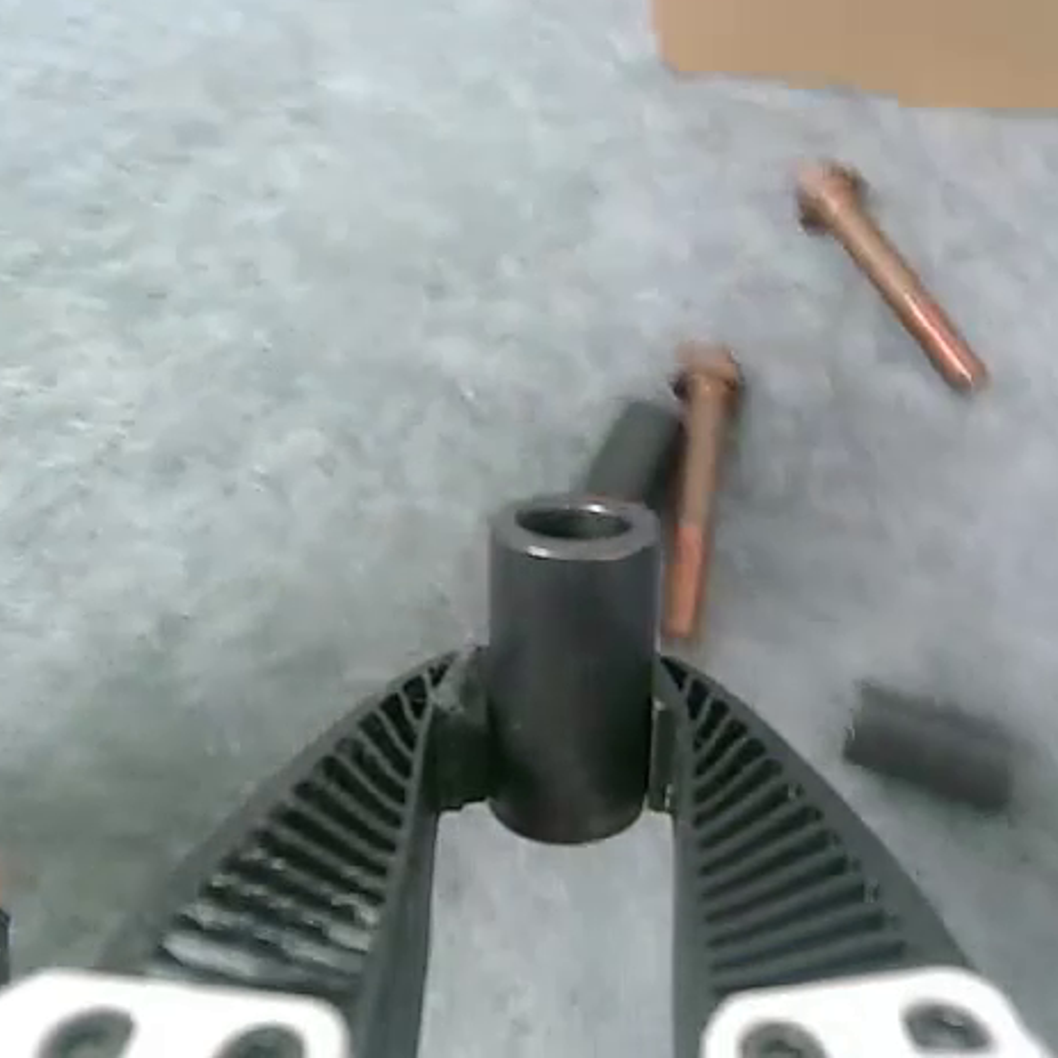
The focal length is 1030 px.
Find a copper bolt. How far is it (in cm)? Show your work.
Position in the image: (830, 190)
Edges: (804, 169), (986, 370)
Size in pixels = √((986 − 804)² + (370 − 169)²) = 271 px
Physical size ≈ 7.6 cm
Distance from the camera = focal length × physical size ÷ size in pixels = 1030 × 7.6 ÷ 271 = 28.9 cm
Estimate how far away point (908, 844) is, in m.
0.217
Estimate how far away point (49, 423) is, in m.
0.295
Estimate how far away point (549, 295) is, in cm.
29.4
